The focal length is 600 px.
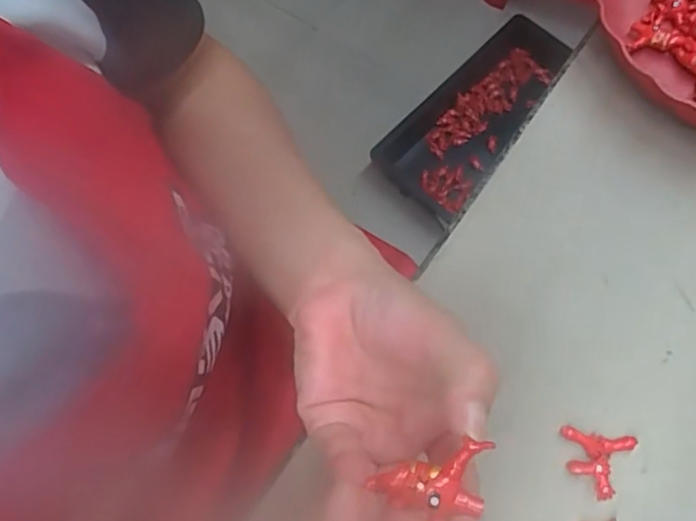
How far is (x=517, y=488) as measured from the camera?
34.6 cm

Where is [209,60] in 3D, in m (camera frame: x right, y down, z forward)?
(-0.083, -0.126, 0.378)

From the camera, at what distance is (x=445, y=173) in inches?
44.76

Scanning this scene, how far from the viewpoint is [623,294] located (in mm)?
361

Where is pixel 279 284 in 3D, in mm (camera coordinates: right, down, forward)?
(-29, 10, 292)

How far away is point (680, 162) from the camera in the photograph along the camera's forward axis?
1.234 ft

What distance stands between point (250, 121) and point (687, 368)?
0.978 ft

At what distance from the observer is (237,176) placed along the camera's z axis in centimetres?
32.9

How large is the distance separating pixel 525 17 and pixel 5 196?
3.794 feet

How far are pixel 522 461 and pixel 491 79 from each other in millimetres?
972

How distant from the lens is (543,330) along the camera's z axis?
1.191ft

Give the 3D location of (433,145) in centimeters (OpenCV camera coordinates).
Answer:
(17.6, -23.0, 116.0)

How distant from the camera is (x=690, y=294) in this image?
13.89 inches

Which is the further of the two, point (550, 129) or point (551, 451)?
point (550, 129)

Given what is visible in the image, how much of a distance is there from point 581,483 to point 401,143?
2.903 feet

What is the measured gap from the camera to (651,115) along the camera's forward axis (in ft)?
1.256

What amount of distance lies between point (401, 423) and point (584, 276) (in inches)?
6.63

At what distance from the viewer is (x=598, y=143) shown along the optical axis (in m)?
0.387

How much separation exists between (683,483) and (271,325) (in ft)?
0.865
